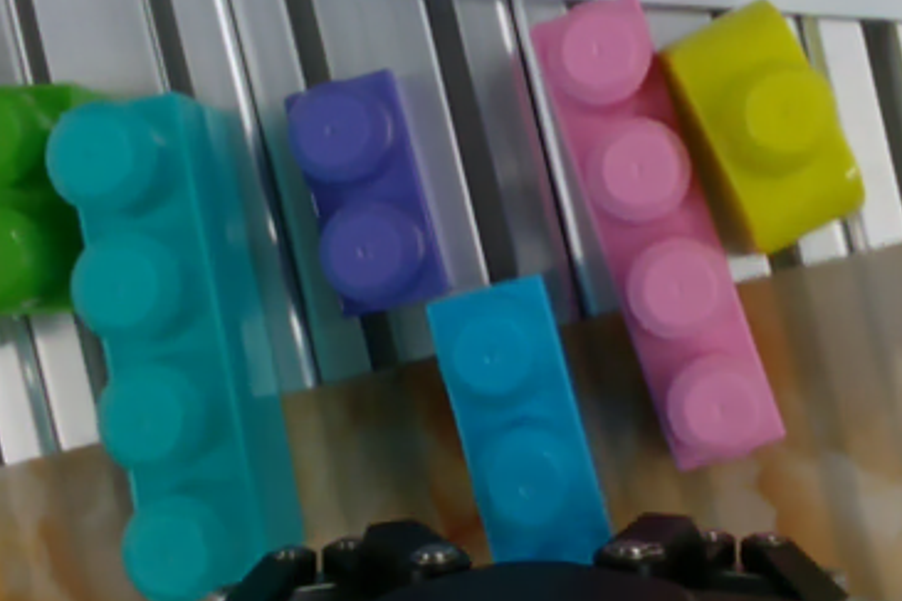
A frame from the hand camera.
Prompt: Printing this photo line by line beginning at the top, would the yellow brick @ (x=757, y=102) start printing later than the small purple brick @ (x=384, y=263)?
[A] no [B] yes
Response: [A] no

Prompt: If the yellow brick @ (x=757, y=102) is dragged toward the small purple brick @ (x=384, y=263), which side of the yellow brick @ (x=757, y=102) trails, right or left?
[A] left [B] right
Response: [B] right

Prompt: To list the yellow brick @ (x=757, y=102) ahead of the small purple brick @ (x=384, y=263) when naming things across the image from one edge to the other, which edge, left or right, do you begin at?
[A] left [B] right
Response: [B] right

